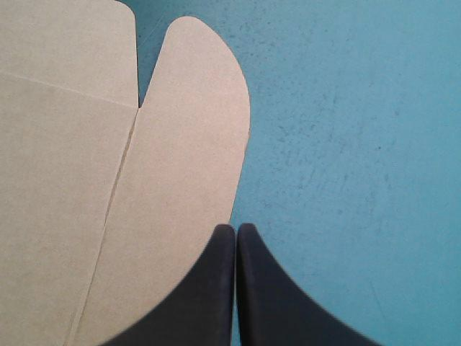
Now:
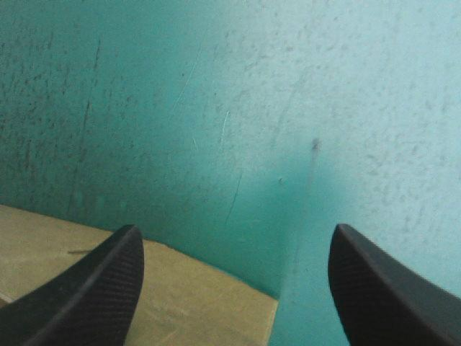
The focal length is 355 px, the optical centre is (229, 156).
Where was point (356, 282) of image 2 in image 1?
on the gripper
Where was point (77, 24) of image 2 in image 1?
out of view
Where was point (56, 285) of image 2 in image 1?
on the gripper
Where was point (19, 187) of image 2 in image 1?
out of view
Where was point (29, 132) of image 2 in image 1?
out of view
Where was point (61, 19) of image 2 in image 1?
out of view
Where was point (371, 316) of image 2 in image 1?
on the gripper
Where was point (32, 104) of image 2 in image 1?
out of view
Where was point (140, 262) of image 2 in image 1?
on the gripper
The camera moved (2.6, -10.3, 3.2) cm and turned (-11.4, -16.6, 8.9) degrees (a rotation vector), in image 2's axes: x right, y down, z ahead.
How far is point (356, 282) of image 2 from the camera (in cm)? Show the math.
Same point in image 1: it moves with the camera, so can't triangulate
Depth: about 9.9 cm
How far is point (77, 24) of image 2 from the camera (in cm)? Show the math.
Same point in image 1: out of view, so can't triangulate
Depth: about 31.0 cm
